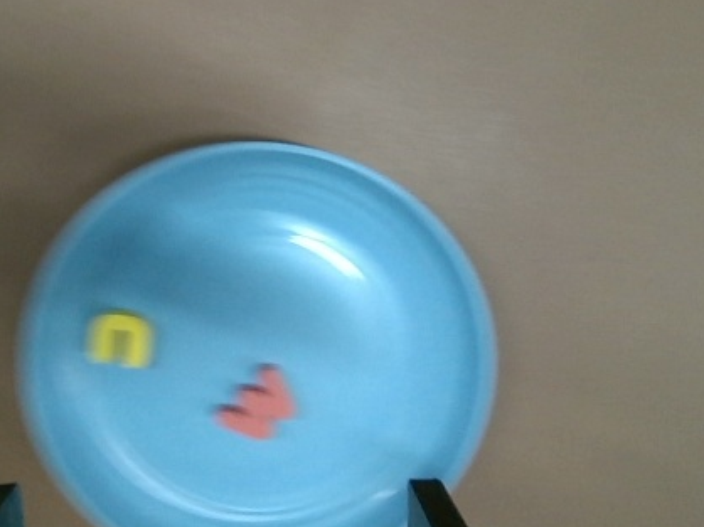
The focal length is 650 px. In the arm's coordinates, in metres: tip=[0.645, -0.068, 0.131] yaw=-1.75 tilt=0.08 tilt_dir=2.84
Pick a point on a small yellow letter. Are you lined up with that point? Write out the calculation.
Small yellow letter: pixel (123, 334)
Where the gripper would land: (235, 330)
Error right in the picture ≈ -0.049 m
Error up in the picture ≈ 0.000 m
Picture right, in the arm's axes = (cos(yaw), sin(yaw)) = (cos(-1.75), sin(-1.75)) = (-0.178, -0.984)
Picture up, in the arm's axes = (-sin(yaw), cos(yaw)) = (0.984, -0.178)
Move = error right × picture right + error up × picture up = -0.049 × (-0.178, -0.984) + 0.000 × (0.984, -0.178) = (0.009, 0.048) m
Target = tip + move = (0.645, -0.068) + (0.009, 0.048) = (0.654, -0.020) m
Distance to move = √(0.009² + 0.048²) = 0.049 m
Lined up (within 0.02 m)? 0.049 ≥ 0.02, so no
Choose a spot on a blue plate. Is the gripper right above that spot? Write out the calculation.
Blue plate: pixel (258, 334)
Where the gripper would land: (235, 330)
Error right in the picture ≈ 0.011 m
Error up in the picture ≈ -0.002 m
Picture right, in the arm's axes = (cos(yaw), sin(yaw)) = (cos(-1.75), sin(-1.75)) = (-0.178, -0.984)
Picture up, in the arm's axes = (-sin(yaw), cos(yaw)) = (0.984, -0.178)
Move = error right × picture right + error up × picture up = 0.011 × (-0.178, -0.984) + (-0.002) × (0.984, -0.178) = (-0.004, -0.010) m
Target = tip + move = (0.645, -0.068) + (-0.004, -0.010) = (0.641, -0.078) m
Distance to move = √((-0.004)² + (-0.010)²) = 0.011 m
Lined up (within 0.02 m)? 0.011 < 0.02, so yes
